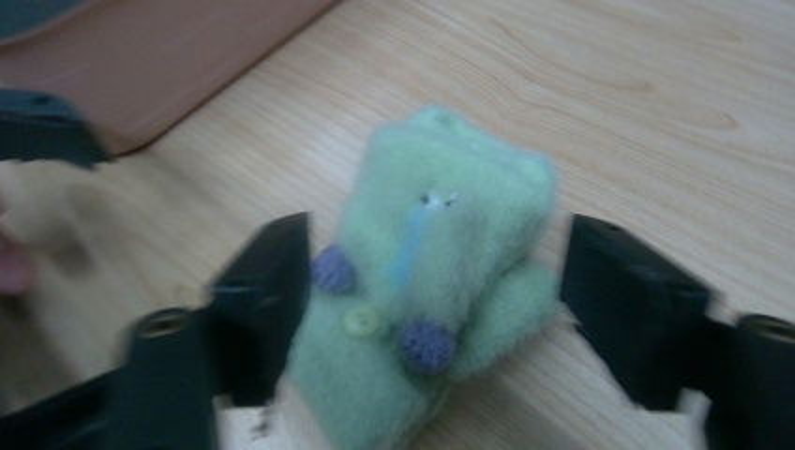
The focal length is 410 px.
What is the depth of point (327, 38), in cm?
24.6
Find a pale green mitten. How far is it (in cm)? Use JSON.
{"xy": [432, 291], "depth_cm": 12.2}
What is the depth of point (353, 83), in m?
0.227
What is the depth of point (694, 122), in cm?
20.1
